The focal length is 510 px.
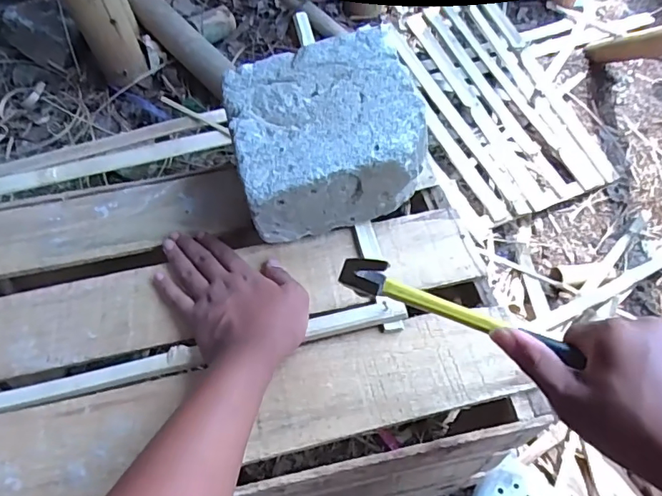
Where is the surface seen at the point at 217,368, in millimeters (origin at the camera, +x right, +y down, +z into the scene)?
(-88, 94, 398)

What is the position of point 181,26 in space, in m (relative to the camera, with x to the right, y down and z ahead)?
(-0.304, -0.451, 1.042)

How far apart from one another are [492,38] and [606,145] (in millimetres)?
323

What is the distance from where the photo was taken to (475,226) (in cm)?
89.4

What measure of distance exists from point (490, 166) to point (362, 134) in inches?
22.30

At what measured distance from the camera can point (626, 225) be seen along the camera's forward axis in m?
0.944

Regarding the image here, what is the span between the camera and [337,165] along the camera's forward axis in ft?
1.535

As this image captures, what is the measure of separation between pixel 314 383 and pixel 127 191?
0.316 metres

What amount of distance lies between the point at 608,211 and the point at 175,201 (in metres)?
0.800

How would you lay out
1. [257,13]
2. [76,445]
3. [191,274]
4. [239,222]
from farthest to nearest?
1. [257,13]
2. [239,222]
3. [191,274]
4. [76,445]

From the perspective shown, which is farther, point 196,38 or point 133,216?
point 196,38

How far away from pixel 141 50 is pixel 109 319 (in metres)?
0.745

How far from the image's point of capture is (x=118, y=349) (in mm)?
481

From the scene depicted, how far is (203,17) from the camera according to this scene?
111.4 cm

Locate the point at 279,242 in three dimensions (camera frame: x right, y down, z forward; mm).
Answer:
(-54, -6, 533)

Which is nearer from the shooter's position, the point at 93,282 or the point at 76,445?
the point at 76,445

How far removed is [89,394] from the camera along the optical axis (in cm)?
45.6

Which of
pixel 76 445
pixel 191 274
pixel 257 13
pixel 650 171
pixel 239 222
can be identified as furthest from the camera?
pixel 257 13

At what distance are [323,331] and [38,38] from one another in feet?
3.164

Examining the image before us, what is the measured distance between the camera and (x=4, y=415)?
1.485ft

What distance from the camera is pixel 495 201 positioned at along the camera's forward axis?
36.38 inches

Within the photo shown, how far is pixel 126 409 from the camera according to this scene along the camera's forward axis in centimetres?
45.5

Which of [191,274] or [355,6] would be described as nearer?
[191,274]
